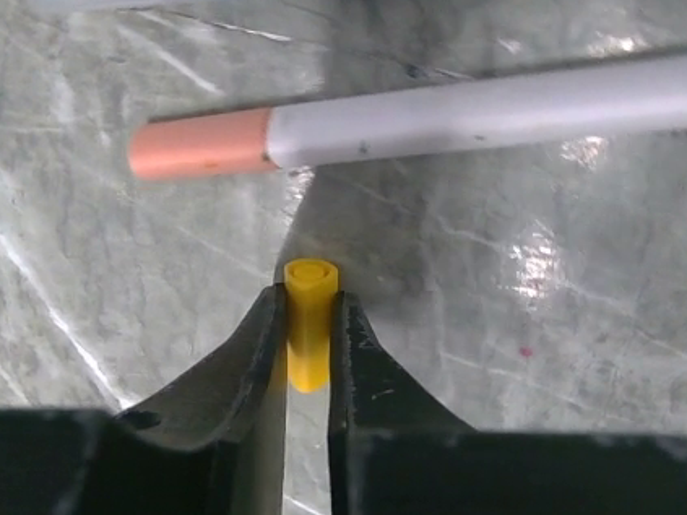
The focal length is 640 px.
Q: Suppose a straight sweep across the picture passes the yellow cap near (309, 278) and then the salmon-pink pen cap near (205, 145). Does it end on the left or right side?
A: left
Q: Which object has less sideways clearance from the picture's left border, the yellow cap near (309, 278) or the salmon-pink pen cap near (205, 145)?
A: the salmon-pink pen cap
